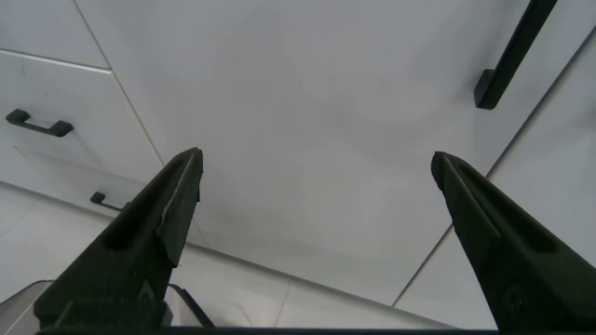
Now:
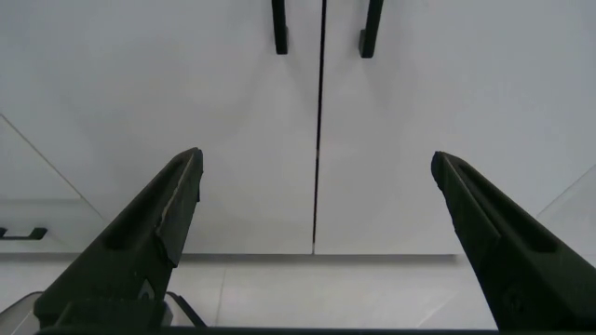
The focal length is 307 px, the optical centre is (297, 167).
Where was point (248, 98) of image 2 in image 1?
[393, 140]
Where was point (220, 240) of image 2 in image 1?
[295, 263]
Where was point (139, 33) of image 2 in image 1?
[299, 50]
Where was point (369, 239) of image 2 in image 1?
[466, 312]
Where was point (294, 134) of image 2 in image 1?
[431, 189]
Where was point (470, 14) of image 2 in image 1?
out of view
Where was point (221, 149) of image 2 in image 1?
[337, 183]
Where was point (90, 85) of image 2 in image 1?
[226, 92]
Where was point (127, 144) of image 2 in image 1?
[239, 155]
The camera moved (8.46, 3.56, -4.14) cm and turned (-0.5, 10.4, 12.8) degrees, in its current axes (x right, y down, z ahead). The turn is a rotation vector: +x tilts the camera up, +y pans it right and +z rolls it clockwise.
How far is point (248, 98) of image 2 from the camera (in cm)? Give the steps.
Same point in image 1: (393, 140)
Lens distortion: small
With the camera's turn undone = (393, 140) rotated by (0.5, -10.4, -12.8) degrees = (327, 125)
Disparity in x = 327 − 248 = 79 px
Pixels from centre = 327 − 297 = 30 px
Depth = (focal length × move right − pixels from centre × move ahead) / disparity = (307 × 8.46 − 30 × (-4.14)) / 79 = (2597.22 − (-124.2)) / 79 = 2721.42 / 79 = 34.4 cm
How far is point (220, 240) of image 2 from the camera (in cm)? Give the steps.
Same point in image 1: (295, 263)
Lens distortion: small
With the camera's turn undone = (295, 263) rotated by (0.5, -10.4, -12.8) degrees = (261, 265)
Disparity in x = 261 − 220 = 41 px
Pixels from centre = 261 − 297 = -36 px
Depth = (focal length × move right − pixels from centre × move ahead) / disparity = (307 × 8.46 − (-36) × (-4.14)) / 41 = (2597.22 − 149.04) / 41 = 2448.18 / 41 = 59.7 cm
